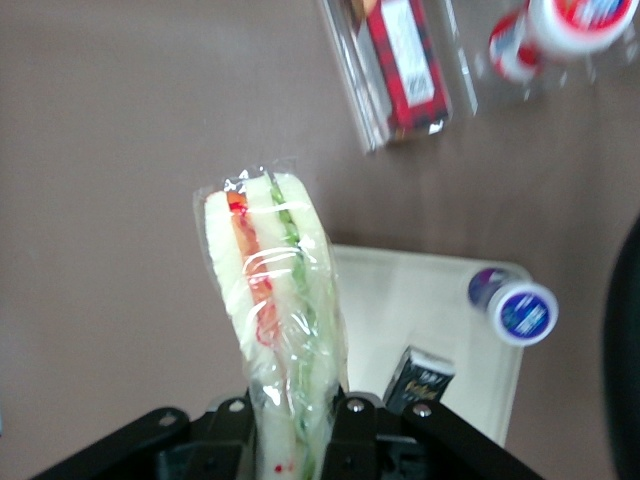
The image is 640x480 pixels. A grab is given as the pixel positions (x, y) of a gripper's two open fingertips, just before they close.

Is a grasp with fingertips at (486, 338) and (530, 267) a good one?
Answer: Yes

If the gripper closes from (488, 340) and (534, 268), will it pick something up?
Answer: Yes

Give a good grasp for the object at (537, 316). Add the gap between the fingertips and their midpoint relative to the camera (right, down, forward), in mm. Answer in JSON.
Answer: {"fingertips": [[484, 336], [537, 273]], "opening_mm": 78, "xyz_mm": [177, 61, 364]}

